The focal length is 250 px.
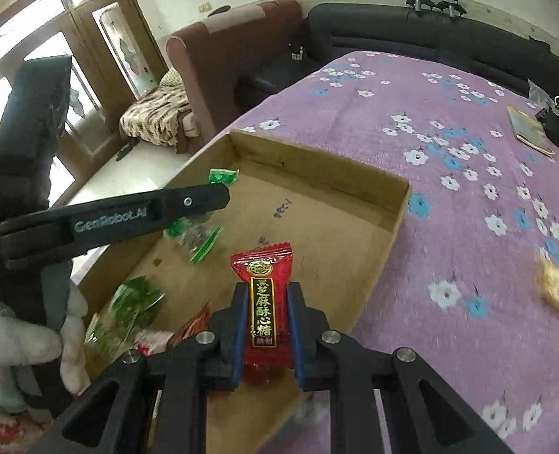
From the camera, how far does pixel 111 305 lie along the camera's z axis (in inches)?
6.18

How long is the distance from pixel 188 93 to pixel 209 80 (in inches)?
5.86

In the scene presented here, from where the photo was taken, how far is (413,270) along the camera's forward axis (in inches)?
6.46

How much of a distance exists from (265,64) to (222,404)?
4.918 ft

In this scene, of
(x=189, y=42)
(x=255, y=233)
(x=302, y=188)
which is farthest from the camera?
(x=189, y=42)

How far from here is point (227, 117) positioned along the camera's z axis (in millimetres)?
1260

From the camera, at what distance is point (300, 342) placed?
0.253 ft

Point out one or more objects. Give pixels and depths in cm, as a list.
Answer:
- black bar (141, 215): 8.2 cm
- red candy packet (263, 302): 10.9 cm
- green packet (222, 176): 17.7 cm

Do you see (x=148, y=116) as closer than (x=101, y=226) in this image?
No

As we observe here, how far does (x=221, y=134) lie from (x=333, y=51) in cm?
127.0

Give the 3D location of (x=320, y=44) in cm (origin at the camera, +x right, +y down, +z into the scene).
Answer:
(25.9, -109.4, 115.9)

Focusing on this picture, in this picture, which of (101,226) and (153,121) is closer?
(101,226)

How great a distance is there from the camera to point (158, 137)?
1653 millimetres

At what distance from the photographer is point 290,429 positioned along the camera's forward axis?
0.117m

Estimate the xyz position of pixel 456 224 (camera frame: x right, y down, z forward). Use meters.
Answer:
(0.156, -0.002, 0.175)

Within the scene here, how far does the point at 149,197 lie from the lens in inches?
3.34

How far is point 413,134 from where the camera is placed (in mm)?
252

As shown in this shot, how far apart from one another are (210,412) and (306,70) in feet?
4.746
